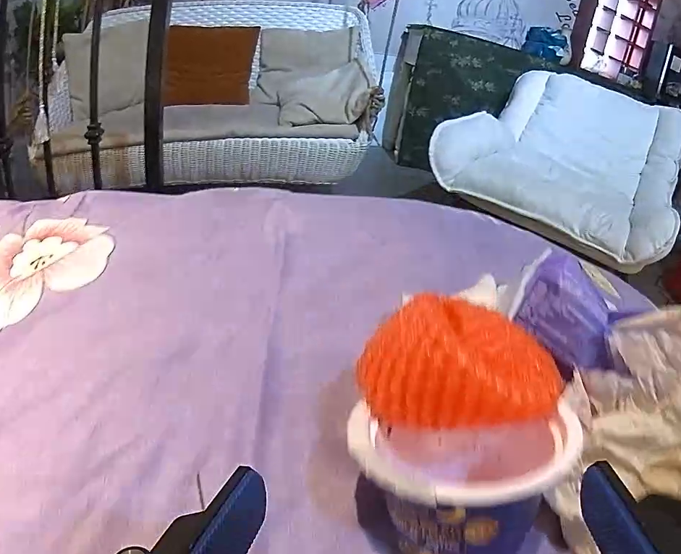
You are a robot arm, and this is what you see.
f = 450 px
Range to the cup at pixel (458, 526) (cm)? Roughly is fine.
13cm

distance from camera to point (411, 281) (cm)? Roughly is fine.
33cm

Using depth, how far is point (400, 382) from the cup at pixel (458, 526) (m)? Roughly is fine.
0.06m

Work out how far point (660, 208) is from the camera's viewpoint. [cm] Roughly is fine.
99cm

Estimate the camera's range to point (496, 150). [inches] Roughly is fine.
52in

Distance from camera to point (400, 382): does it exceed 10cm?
yes

